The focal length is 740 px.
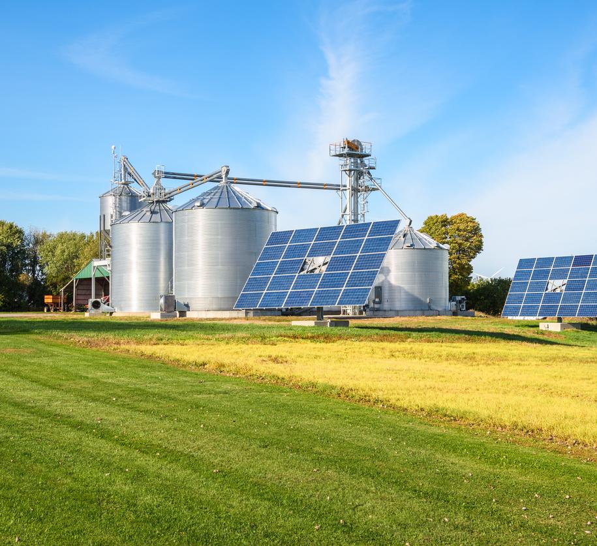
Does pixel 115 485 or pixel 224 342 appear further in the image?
pixel 224 342

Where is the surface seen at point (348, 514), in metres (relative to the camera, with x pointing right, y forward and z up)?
(0.67, 9.81, -3.22)

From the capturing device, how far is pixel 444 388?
21766 mm

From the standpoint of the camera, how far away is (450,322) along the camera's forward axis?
6016cm

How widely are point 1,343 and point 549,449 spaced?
24.6 meters

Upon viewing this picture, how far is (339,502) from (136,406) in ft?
26.2

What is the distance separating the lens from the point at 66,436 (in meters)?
13.5

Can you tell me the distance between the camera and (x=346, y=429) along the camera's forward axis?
1519 cm

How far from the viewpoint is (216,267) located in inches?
2672

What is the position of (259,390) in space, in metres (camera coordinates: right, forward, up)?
(-1.09, 20.53, -3.28)

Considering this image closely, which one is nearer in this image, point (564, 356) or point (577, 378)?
point (577, 378)

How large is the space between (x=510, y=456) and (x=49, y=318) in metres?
59.5

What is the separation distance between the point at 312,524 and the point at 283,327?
123 ft

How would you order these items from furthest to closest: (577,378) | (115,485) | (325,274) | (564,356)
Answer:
1. (325,274)
2. (564,356)
3. (577,378)
4. (115,485)

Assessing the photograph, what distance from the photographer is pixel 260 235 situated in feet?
227

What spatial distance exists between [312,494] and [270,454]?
2228mm

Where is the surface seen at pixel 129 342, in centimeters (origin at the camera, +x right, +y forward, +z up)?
(-784, 3416, -324)

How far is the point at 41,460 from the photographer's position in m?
11.8

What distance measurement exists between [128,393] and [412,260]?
63.1m

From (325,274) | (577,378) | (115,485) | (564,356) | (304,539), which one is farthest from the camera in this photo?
(325,274)

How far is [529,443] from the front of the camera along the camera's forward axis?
583 inches

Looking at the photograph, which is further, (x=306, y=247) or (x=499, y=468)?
(x=306, y=247)

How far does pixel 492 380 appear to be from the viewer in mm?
24062
